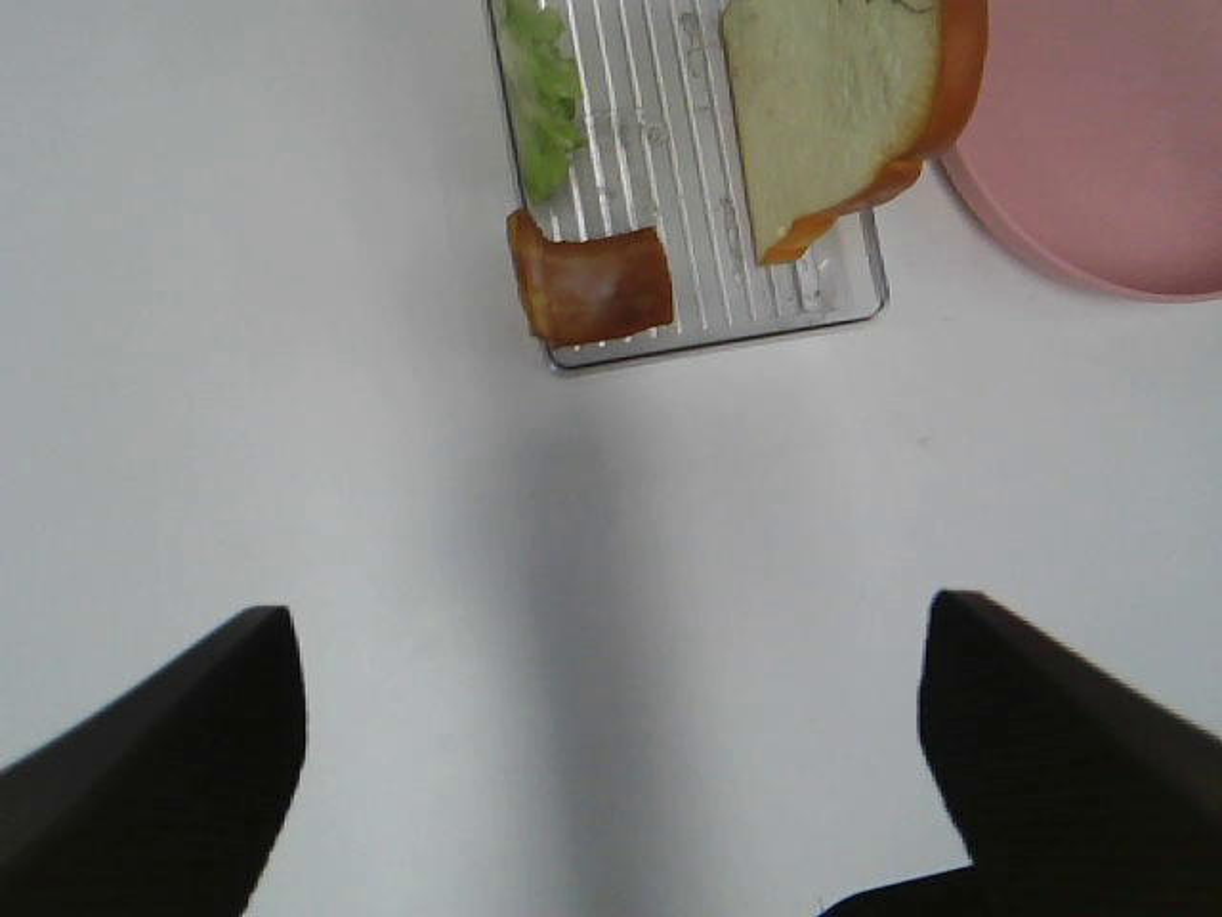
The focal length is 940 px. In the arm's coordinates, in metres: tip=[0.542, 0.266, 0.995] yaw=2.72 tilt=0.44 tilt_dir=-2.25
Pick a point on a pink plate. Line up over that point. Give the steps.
Pink plate: at (1083, 161)
Spot straight below the gripper: (514, 536)
Offset right in the image: about 0.250 m
Offset up in the image: about 0.168 m
Image right, in the arm's axes = (cos(yaw), sin(yaw)) = (cos(2.72), sin(2.72)) = (-0.912, 0.409)
Image up, in the arm's axes = (-sin(yaw), cos(yaw)) = (-0.409, -0.912)
Move = offset right * image right + offset up * image up = 0.250 * (-0.912, 0.409) + 0.168 * (-0.409, -0.912) = (-0.297, -0.051) m
Target = tip + move = (0.542, 0.266) + (-0.297, -0.051) = (0.245, 0.215) m
Distance to move = sqrt((-0.297)^2 + (-0.051)^2) = 0.301 m
Lined up before moving (within 0.02 m)? 0.301 >= 0.02, so no
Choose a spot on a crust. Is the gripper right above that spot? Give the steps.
Crust: at (961, 33)
Spot straight below the gripper: (514, 536)
Offset right in the image: about 0.123 m
Offset up in the image: about 0.156 m
Image right, in the arm's axes = (cos(yaw), sin(yaw)) = (cos(2.72), sin(2.72)) = (-0.912, 0.409)
Image up, in the arm's axes = (-sin(yaw), cos(yaw)) = (-0.409, -0.912)
Move = offset right * image right + offset up * image up = 0.123 * (-0.912, 0.409) + 0.156 * (-0.409, -0.912) = (-0.176, -0.092) m
Target = tip + move = (0.542, 0.266) + (-0.176, -0.092) = (0.366, 0.174) m
Distance to move = sqrt((-0.176)^2 + (-0.092)^2) = 0.199 m
Lined up (within 0.02 m)? 0.199 >= 0.02, so no
